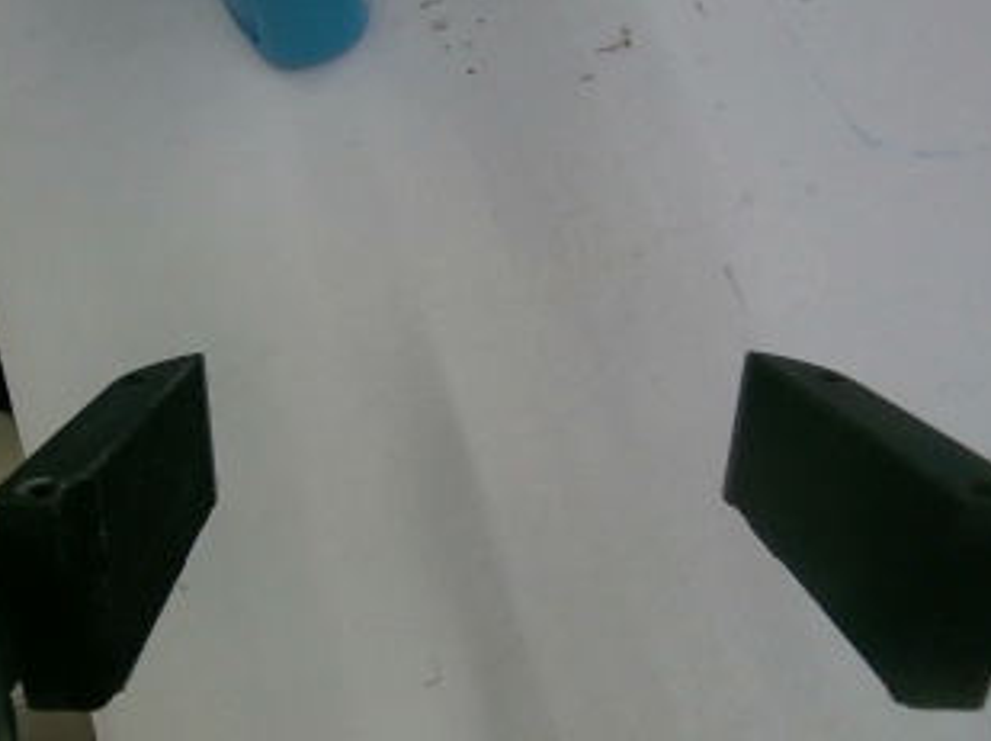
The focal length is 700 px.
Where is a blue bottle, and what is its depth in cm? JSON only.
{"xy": [299, 11], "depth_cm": 22.6}
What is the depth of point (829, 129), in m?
0.24
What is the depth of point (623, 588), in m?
0.21
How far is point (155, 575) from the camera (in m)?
0.08
